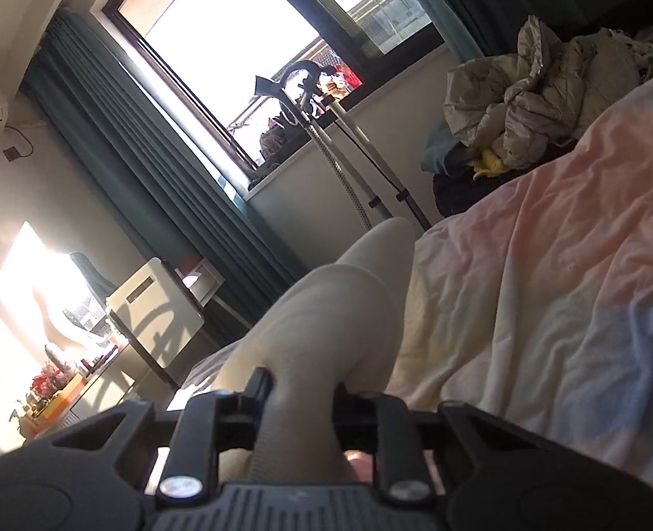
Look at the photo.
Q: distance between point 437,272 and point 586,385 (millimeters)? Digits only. 246
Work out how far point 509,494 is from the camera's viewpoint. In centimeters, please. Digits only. 5.0
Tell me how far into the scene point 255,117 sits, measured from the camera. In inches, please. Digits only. 73.8
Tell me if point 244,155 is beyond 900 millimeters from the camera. Yes
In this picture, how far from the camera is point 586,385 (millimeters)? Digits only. 225
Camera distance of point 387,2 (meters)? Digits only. 1.409
